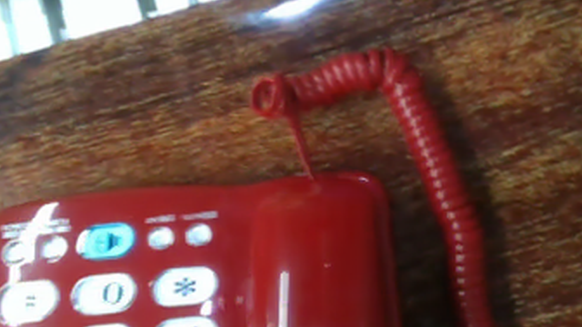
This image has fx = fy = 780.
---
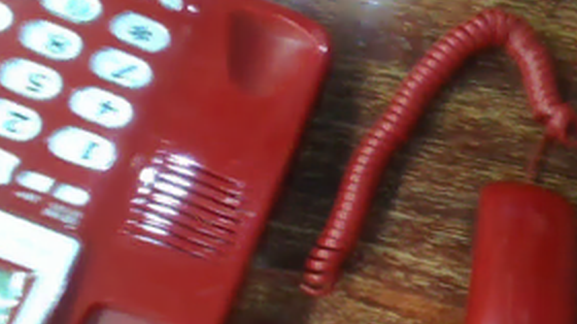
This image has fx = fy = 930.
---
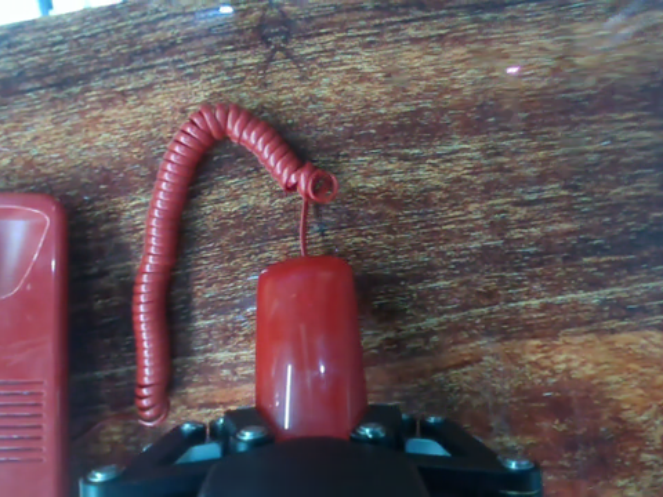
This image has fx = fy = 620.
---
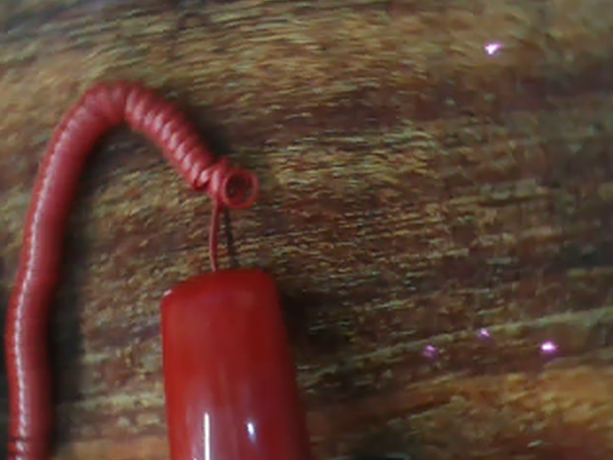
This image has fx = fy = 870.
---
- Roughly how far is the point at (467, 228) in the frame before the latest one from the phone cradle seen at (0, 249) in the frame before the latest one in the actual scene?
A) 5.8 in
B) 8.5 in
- B) 8.5 in
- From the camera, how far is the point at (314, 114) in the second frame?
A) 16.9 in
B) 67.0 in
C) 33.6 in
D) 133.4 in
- A) 16.9 in
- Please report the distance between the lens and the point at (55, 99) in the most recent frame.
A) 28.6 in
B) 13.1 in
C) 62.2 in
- B) 13.1 in
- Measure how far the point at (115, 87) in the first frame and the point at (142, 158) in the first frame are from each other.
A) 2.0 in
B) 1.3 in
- B) 1.3 in
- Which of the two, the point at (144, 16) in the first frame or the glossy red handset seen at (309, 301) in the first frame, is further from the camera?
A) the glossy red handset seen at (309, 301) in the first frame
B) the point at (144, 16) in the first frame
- B) the point at (144, 16) in the first frame
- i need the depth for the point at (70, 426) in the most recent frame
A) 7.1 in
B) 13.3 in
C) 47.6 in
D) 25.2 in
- B) 13.3 in
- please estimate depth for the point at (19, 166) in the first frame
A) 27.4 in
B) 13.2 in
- B) 13.2 in
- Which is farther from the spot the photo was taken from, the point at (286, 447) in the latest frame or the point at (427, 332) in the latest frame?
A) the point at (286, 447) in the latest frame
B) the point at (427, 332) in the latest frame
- B) the point at (427, 332) in the latest frame
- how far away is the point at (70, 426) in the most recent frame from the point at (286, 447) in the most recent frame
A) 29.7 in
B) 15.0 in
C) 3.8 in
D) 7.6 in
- C) 3.8 in
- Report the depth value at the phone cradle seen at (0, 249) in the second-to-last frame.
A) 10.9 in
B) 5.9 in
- A) 10.9 in
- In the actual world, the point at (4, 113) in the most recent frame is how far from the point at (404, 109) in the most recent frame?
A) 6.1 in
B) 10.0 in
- A) 6.1 in
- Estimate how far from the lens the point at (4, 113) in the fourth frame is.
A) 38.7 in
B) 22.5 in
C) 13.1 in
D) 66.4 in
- C) 13.1 in
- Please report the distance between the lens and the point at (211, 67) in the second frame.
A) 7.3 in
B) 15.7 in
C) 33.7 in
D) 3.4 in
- B) 15.7 in
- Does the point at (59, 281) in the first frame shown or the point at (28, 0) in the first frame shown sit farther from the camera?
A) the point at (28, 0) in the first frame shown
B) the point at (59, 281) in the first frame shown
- A) the point at (28, 0) in the first frame shown
